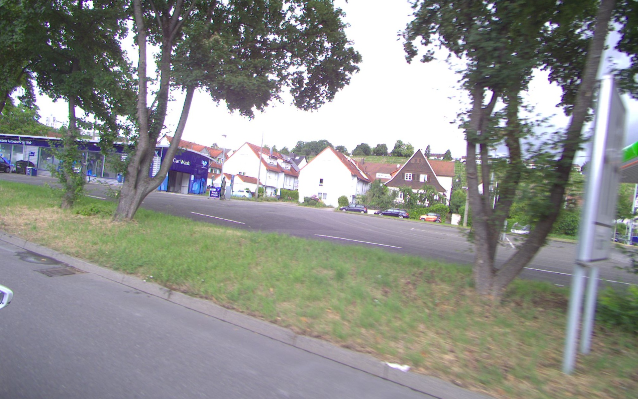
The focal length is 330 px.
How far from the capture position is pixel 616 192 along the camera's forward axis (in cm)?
340

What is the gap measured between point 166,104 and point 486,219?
8137 millimetres

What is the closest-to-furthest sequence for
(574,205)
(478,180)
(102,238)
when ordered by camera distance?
(574,205) < (478,180) < (102,238)

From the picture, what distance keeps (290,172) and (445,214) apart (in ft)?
113

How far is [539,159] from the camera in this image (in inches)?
164

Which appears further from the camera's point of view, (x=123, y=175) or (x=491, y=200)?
(x=123, y=175)

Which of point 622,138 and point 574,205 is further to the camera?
point 574,205

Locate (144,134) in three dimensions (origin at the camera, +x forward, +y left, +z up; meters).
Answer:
(7.99, 4.29, 1.72)

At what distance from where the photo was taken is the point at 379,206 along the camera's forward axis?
48.7 meters

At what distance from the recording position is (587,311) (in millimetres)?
3479

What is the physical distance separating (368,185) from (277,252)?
195ft

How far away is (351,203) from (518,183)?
51688mm

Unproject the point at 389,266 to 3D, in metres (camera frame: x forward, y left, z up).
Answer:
(6.06, -1.27, -1.04)

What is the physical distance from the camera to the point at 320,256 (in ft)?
20.9

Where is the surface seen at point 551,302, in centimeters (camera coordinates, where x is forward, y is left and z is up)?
(498, -351, -137)

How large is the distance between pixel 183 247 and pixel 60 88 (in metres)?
6.55

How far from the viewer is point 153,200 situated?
17.0 m

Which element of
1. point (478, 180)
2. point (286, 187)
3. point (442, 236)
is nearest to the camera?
point (478, 180)

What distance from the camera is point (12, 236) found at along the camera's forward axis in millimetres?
6542

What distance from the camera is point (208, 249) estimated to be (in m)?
6.19

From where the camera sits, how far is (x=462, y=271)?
6.22 m

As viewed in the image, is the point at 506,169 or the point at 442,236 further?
the point at 442,236

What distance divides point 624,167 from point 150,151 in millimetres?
9218
